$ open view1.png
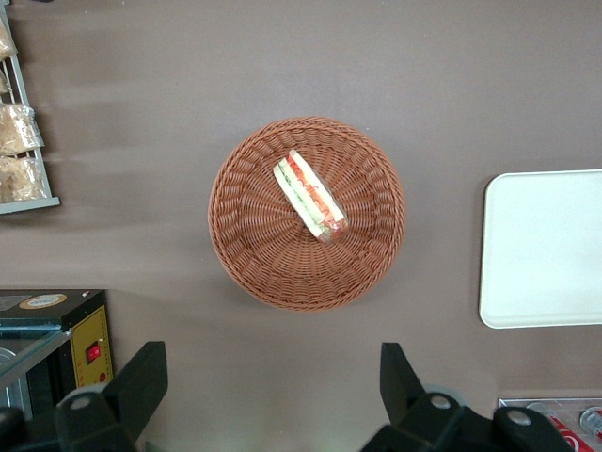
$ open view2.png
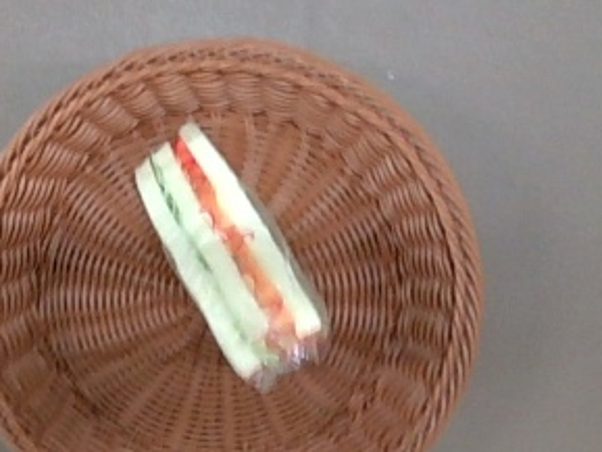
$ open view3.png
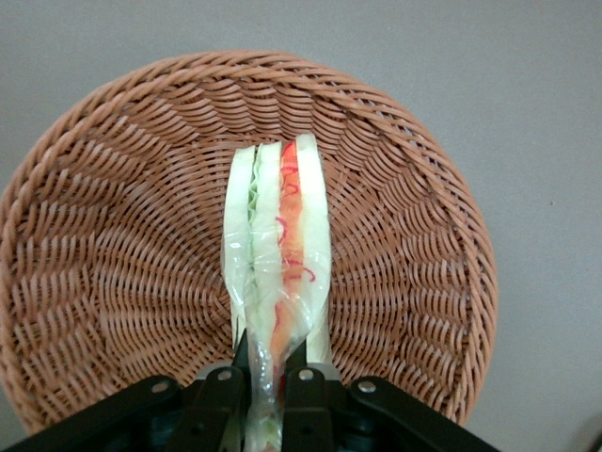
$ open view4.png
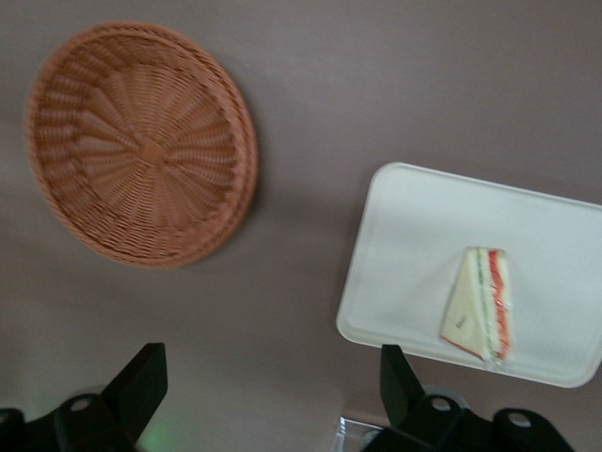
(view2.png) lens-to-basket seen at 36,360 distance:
47.3 cm
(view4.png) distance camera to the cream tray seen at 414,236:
49.6 cm
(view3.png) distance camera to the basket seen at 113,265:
24.7 cm
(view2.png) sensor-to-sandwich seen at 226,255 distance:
39.6 cm
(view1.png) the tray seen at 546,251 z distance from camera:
60.6 cm
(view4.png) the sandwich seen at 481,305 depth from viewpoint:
45.2 cm
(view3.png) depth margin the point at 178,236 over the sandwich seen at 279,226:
8.0 cm
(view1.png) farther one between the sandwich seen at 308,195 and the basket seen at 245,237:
The basket
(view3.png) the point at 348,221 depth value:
24.0 cm
